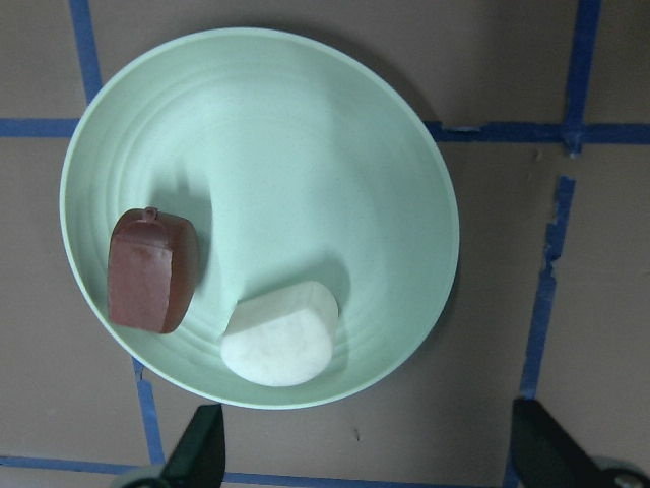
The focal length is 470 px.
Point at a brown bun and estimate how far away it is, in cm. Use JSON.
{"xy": [152, 269], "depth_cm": 22.2}
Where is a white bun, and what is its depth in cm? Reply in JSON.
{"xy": [279, 332], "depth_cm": 23.2}
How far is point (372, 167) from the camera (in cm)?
23.6
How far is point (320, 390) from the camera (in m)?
0.265
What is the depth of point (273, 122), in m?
0.233
